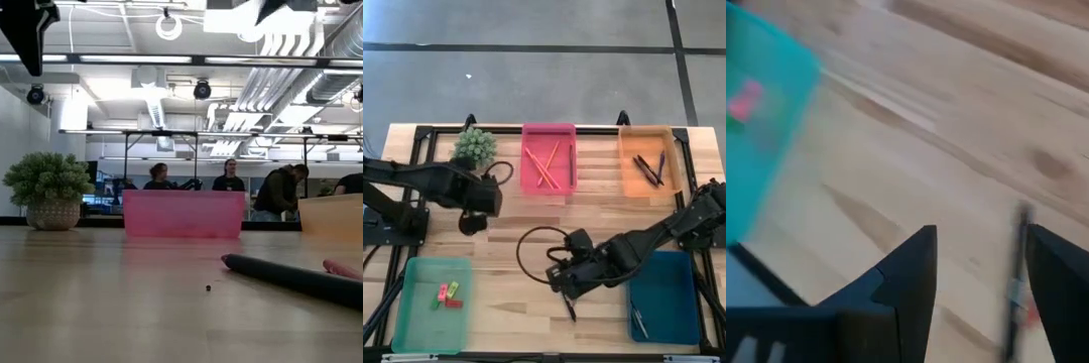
[request] Which is at a greater distance from the camera, the surface at x=789, y=204 or the thin dark stick at x=1013, y=277?
[reply] The surface at x=789, y=204
[request] what depth is the surface at x=818, y=152 at
In cm, please.
[reply] 37.3 cm
[request] Of the surface at x=742, y=237 and the surface at x=891, y=134, which lies nearer to the camera?
[reply] The surface at x=891, y=134
[request] Which is farther from the spot the photo was taken from, the surface at x=973, y=228 or the surface at x=848, y=239?
[reply] The surface at x=848, y=239
[request] What's the length of the vector from the thin dark stick at x=1013, y=277 to the surface at x=848, y=239? In cm, please.
[reply] 17.2 cm
[request] How far off is the surface at x=914, y=89 from whoever took this picture? In cm, please.
[reply] 31.7 cm
